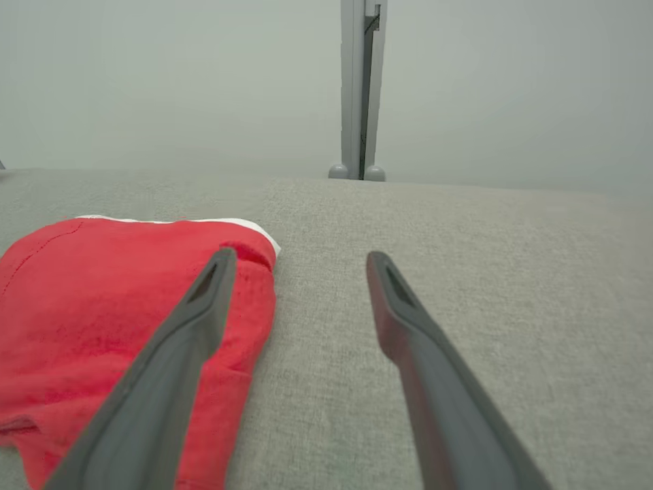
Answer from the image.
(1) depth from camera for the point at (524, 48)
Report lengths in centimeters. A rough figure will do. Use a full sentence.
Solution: The point at (524, 48) sits 48 cm from the camera.
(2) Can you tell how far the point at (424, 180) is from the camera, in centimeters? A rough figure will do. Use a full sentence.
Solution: From where the picture was taken, the point at (424, 180) is about 64 cm away.
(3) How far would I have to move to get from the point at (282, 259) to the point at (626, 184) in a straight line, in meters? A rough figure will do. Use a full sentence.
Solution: From the point at (282, 259) to the point at (626, 184) it is 0.63 m.
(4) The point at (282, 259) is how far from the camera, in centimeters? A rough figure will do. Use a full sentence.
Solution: The camera sees the point at (282, 259) at a depth of 25 cm.
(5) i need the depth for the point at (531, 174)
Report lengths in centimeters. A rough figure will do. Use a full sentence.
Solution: The distance between the lens and the point at (531, 174) is 59 cm.
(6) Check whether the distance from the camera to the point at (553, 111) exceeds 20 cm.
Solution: Yes.
